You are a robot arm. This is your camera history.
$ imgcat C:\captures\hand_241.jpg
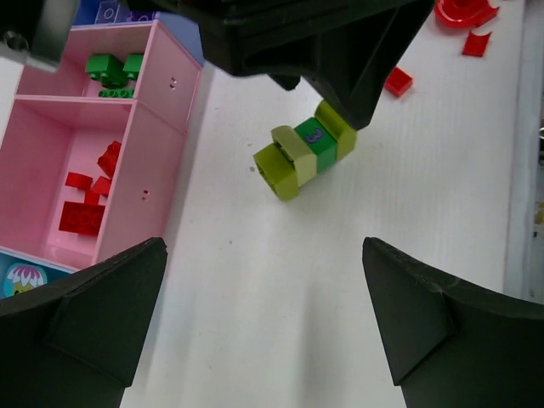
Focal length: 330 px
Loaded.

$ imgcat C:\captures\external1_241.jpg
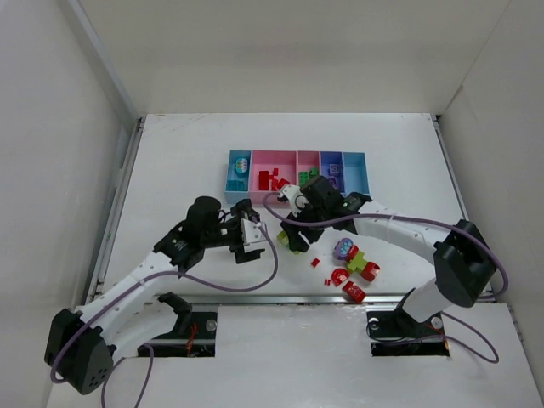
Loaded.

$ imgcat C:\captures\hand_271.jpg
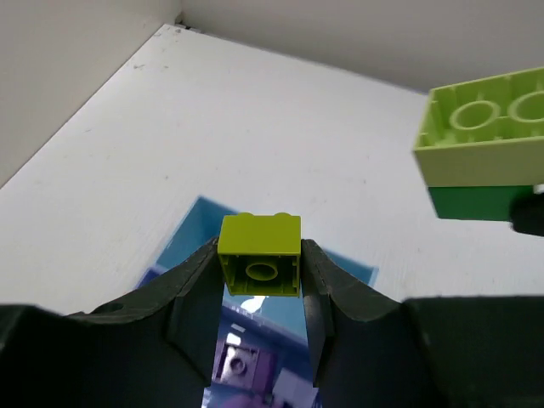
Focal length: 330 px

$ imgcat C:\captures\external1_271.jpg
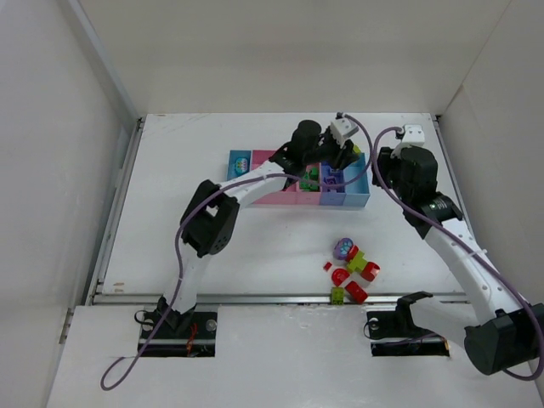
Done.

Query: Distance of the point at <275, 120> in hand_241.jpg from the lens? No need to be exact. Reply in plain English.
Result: About 12 in.
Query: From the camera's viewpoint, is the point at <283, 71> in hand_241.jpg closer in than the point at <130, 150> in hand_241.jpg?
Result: yes
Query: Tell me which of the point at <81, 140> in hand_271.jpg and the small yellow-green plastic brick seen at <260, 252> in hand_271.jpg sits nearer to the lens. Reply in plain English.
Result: The small yellow-green plastic brick seen at <260, 252> in hand_271.jpg is in front.
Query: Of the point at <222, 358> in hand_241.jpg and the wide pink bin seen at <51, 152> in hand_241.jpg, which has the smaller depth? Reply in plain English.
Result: It's the point at <222, 358> in hand_241.jpg.
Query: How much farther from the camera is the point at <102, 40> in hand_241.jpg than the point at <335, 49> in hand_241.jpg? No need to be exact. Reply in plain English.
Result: Close to 8 in.
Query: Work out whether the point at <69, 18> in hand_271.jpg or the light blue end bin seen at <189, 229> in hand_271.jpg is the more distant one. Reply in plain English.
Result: It would be the point at <69, 18> in hand_271.jpg.
